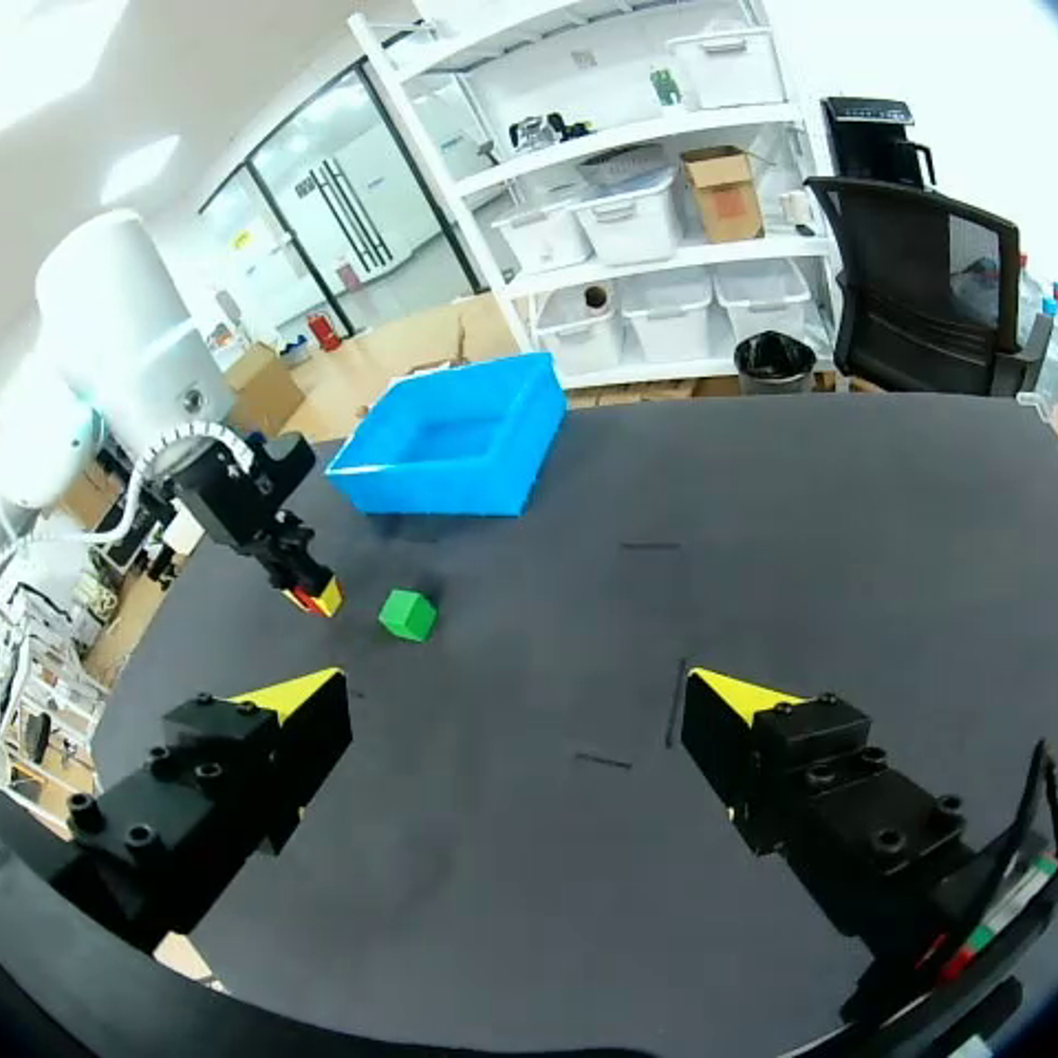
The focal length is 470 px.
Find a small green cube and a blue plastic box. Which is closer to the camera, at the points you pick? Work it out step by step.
Small green cube: at (408, 616), depth: about 34.7 cm
Blue plastic box: at (457, 439), depth: about 54.6 cm
Compare the depths: 34.7 < 54.6
Closer: small green cube
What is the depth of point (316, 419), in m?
2.77
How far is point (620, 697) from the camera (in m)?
0.27
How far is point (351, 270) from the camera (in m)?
3.45
